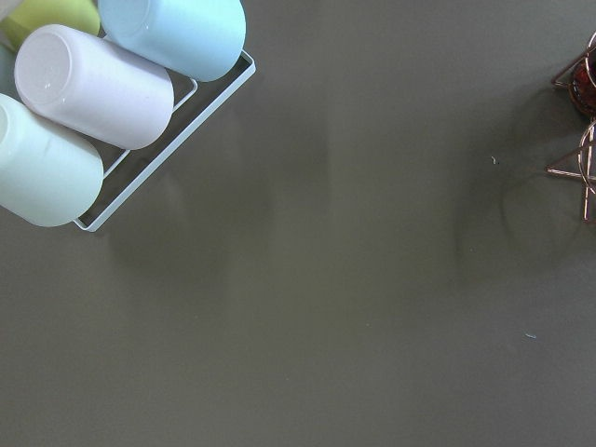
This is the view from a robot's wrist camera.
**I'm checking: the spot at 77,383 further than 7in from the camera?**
Yes.

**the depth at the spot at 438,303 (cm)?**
39.5

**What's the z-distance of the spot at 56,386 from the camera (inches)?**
15.5

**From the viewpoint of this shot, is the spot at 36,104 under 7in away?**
No.

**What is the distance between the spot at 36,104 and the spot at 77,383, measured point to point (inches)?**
10.0

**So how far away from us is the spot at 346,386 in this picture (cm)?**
38.6

